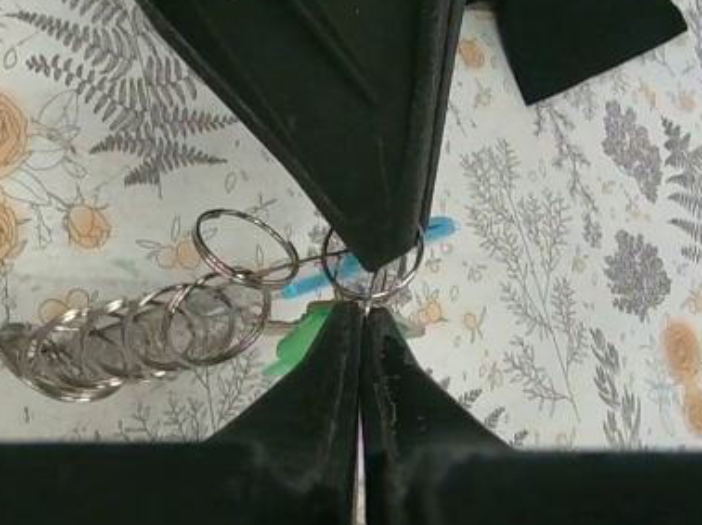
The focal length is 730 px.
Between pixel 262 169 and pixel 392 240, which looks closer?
pixel 392 240

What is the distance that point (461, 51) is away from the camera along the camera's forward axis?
1.403ft

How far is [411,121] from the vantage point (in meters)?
0.140

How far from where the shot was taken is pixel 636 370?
445 millimetres

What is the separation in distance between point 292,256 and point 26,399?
0.124 metres

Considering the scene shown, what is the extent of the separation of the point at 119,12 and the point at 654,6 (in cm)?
39.2

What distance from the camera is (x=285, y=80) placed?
0.470ft

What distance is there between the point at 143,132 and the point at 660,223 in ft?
1.135

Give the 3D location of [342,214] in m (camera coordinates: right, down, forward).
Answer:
(-0.002, -0.010, 0.152)

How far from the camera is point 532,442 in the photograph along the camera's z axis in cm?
39.2

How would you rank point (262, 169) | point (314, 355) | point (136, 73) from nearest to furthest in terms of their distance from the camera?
point (314, 355) → point (136, 73) → point (262, 169)

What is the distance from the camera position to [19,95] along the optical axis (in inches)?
11.67

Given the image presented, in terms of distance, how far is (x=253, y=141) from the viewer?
13.60 inches

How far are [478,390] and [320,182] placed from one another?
0.257 meters

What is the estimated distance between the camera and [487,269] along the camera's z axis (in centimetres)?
40.2

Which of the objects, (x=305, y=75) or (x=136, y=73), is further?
(x=136, y=73)

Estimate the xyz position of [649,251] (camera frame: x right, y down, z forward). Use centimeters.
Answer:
(19.7, -0.7, 47.5)

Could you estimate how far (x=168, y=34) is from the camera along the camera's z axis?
13.5 centimetres

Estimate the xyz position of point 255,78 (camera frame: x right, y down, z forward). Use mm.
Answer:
(-19, -37, 144)

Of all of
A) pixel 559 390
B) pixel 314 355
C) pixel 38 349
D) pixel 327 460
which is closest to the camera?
pixel 327 460

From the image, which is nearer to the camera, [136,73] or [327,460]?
[327,460]

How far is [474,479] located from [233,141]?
0.320 m

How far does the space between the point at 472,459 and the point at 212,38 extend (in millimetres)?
124
